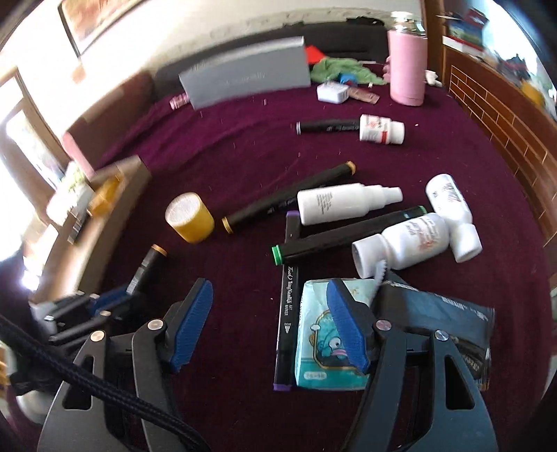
Question: the yellow jar at (190, 217), width
Use mm. Just the number.
Answer: 37

Question: Which of these is closer to the viewer: the yellow jar at (190, 217) or the green-capped marker at (348, 236)?
Answer: green-capped marker

Question: Please give distance of the teal tissue pack at (327, 348) from the orange-capped marker at (289, 198). Use mm. Just the number.
Answer: 132

Question: Which is the more distant of the orange-capped marker at (289, 198) and the purple-capped marker at (287, 306)?
Answer: orange-capped marker

Question: For this image, determine the depth of the teal tissue pack at (327, 348). Use mm. Just the number.
Answer: 110

